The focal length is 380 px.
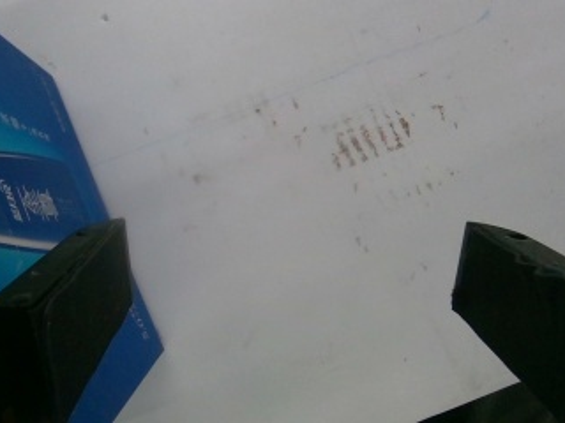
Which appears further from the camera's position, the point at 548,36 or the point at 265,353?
the point at 548,36

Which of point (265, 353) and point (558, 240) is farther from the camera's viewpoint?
point (558, 240)

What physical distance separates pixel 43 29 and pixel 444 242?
382mm

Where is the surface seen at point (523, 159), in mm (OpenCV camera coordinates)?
(205, -45, 343)

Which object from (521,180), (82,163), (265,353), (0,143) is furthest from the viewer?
(521,180)

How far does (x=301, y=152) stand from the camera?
0.324 m

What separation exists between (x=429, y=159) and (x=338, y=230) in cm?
9.9

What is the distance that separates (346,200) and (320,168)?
3.5cm

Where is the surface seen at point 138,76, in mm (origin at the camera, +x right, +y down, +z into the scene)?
(-120, -113, 311)

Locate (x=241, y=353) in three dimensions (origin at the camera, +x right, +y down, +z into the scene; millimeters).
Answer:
(-35, 118, 317)

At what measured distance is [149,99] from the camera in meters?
0.312

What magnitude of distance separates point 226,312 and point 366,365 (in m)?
0.125

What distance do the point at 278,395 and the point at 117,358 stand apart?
0.152 m

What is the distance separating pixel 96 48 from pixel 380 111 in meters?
0.245

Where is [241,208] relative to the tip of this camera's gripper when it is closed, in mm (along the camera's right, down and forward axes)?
(-36, -10, 204)

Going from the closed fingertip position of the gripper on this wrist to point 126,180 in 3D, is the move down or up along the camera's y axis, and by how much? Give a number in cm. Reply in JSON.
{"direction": "up", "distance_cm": 3.3}

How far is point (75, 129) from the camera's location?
305mm

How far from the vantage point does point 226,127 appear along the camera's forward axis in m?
0.318

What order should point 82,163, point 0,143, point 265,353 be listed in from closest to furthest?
point 0,143, point 82,163, point 265,353

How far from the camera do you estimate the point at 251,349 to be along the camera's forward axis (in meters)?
0.318

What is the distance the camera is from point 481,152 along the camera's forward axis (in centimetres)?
33.9

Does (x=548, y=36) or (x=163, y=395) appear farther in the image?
(x=548, y=36)

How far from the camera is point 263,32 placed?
32.2 centimetres

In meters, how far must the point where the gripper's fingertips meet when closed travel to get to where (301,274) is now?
0.214

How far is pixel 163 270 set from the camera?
0.311m

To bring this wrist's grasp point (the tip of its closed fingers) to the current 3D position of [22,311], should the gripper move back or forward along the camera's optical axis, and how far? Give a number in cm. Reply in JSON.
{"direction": "back", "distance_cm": 5.9}

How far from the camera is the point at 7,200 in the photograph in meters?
0.174
